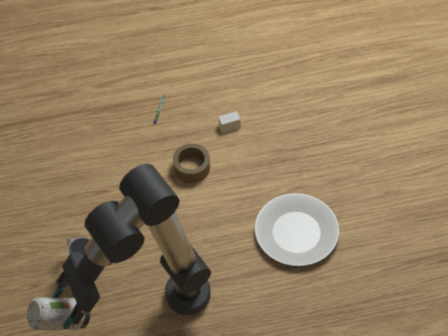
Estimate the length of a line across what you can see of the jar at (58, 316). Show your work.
Actual size ≈ 6.9 cm
Opposite edges: (58, 298), (58, 330)
Size in pixels = 330 - 298 = 32 px
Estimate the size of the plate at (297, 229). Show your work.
Actual size ≈ 22.2 cm
Opposite edges: (255, 229), (338, 229)
Size in pixels = 338 - 255 = 83 px
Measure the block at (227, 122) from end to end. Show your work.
Actual size ≈ 6.5 cm
Opposite edges: (218, 125), (240, 119)
Size in pixels = √((240 - 218)² + (125 - 119)²) = 23 px
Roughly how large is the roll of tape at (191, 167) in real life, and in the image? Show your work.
Actual size ≈ 11.4 cm
Opposite edges: (191, 143), (191, 183)
Size in pixels = 183 - 143 = 40 px
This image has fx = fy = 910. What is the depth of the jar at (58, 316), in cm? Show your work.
Distance = focal length × actual size / size in pixels = 910 × 6.9 / 32 = 196.2 cm
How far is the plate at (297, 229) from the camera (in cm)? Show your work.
Distance = focal length × actual size / size in pixels = 910 × 22.2 / 83 = 243.4 cm
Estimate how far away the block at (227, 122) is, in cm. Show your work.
Distance = focal length × actual size / size in pixels = 910 × 6.5 / 23 = 257.2 cm
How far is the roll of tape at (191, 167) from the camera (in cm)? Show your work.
Distance = focal length × actual size / size in pixels = 910 × 11.4 / 40 = 259.4 cm
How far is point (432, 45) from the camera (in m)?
2.857
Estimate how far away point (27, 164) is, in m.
2.617
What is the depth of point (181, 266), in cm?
215.7
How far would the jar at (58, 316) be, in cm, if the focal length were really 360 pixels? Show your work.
Distance = focal length × actual size / size in pixels = 360 × 6.9 / 32 = 77.6 cm
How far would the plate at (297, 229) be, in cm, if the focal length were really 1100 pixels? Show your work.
Distance = focal length × actual size / size in pixels = 1100 × 22.2 / 83 = 294.2 cm
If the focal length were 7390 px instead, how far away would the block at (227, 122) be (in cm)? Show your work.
Distance = focal length × actual size / size in pixels = 7390 × 6.5 / 23 = 2088.5 cm
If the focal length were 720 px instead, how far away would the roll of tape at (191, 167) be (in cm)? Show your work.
Distance = focal length × actual size / size in pixels = 720 × 11.4 / 40 = 205.2 cm
